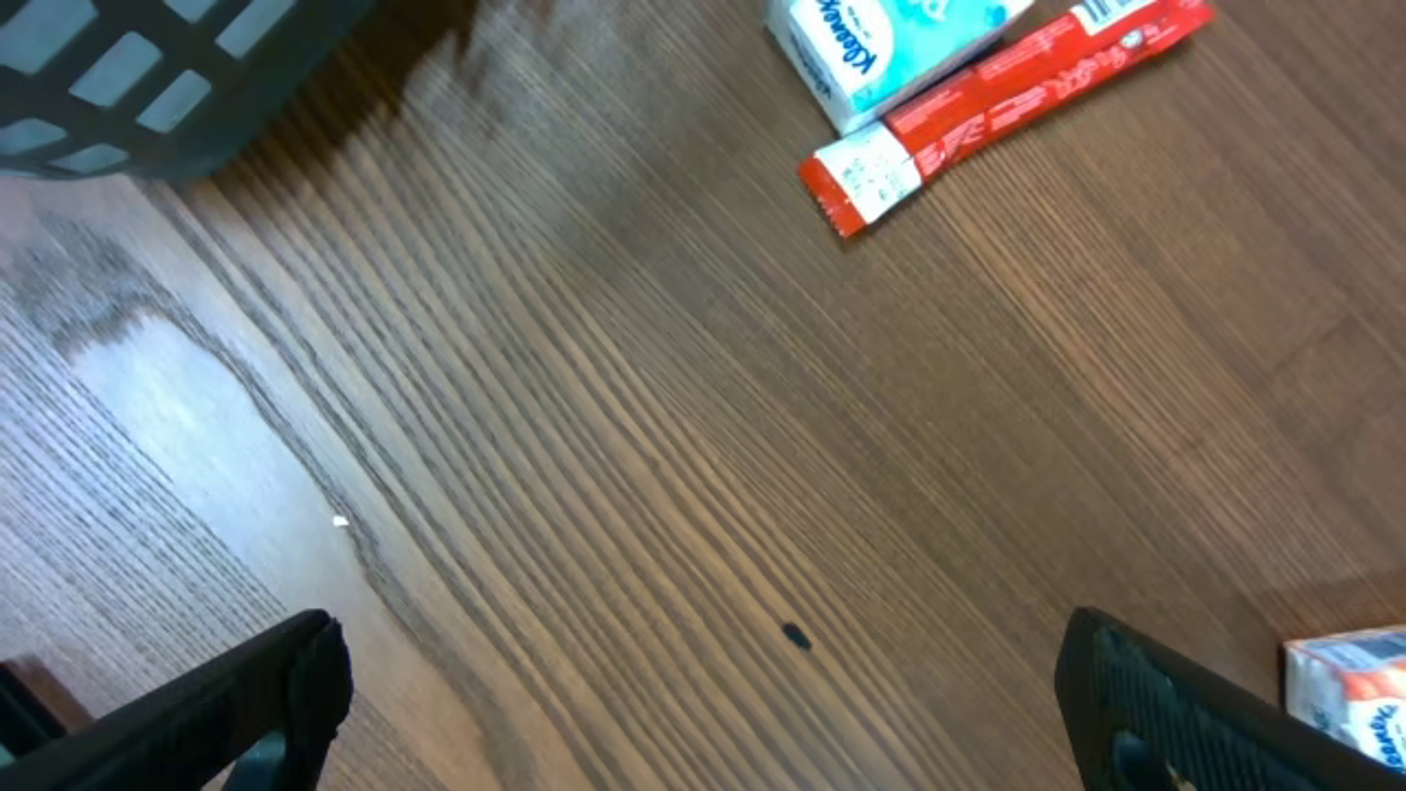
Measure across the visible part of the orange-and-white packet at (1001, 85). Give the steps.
Physical size ≈ 2.7 cm
Opposite edges: (986, 59), (1024, 123)
Size in the image = √((1024 - 986)² + (123 - 59)²) = 74 px
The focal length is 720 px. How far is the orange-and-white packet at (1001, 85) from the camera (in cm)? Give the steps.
Depth = focal length × physical size / size in the image = 720 × 2.7 / 74 = 26.3 cm
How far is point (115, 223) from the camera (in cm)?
24.8
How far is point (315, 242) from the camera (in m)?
0.252
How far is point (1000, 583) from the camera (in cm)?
26.2
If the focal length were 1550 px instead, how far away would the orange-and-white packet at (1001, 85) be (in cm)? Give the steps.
Depth = focal length × physical size / size in the image = 1550 × 2.7 / 74 = 56.6 cm
